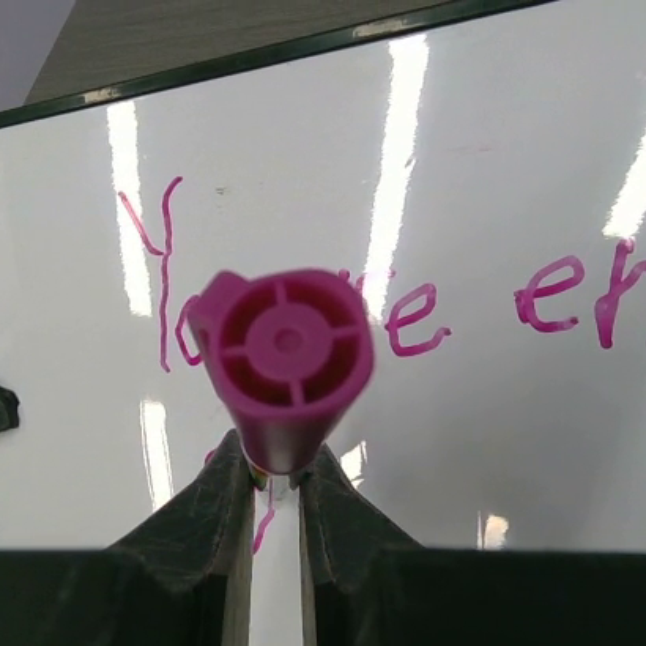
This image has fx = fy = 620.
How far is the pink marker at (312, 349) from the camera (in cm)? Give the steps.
True size: about 2.0 cm
Opposite edges: (215, 388), (369, 328)
Size in pixels = sqrt((369 - 215)^2 + (388 - 328)^2) = 165 px
Distance = focal length * true size / size in pixels = 620 * 2.0 / 165 = 7.5 cm
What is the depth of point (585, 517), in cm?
16.3
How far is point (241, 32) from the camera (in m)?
0.493
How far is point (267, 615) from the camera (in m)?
0.224
